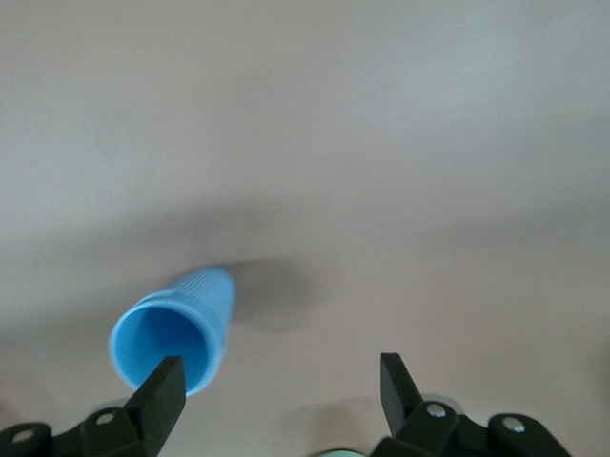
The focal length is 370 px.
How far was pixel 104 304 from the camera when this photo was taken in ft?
1.372

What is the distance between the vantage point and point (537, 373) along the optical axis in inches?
16.23

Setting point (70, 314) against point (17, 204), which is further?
point (70, 314)

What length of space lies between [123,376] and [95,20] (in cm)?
32.5

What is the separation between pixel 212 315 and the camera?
0.288 m

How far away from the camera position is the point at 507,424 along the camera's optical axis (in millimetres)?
98

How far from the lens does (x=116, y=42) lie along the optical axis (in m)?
0.352

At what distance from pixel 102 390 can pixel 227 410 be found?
15.5 centimetres

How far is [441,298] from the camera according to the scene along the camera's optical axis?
1.304ft

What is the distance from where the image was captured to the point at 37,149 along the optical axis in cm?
38.0

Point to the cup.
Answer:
[176, 333]

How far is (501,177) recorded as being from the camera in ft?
1.197

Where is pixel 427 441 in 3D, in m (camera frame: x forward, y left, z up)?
(0.092, -0.030, -0.053)

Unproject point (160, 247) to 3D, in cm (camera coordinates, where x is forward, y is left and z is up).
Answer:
(39.9, 15.9, -1.9)

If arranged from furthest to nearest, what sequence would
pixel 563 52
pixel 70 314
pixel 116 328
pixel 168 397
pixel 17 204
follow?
1. pixel 70 314
2. pixel 17 204
3. pixel 563 52
4. pixel 116 328
5. pixel 168 397

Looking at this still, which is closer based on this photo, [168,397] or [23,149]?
[168,397]

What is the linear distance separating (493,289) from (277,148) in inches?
10.71
